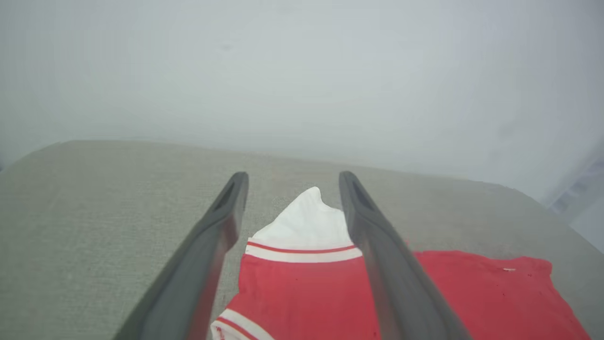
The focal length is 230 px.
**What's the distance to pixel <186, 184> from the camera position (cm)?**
34.4 cm, roughly.

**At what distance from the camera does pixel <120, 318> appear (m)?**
It's about 0.188 m away.

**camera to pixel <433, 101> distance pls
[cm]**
Estimated at 61.6 cm.

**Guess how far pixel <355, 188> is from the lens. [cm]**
I'd say 9.4 cm.

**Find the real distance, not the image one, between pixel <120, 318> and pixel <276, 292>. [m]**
About 0.137 m, straight-line.

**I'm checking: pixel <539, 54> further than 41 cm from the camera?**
yes

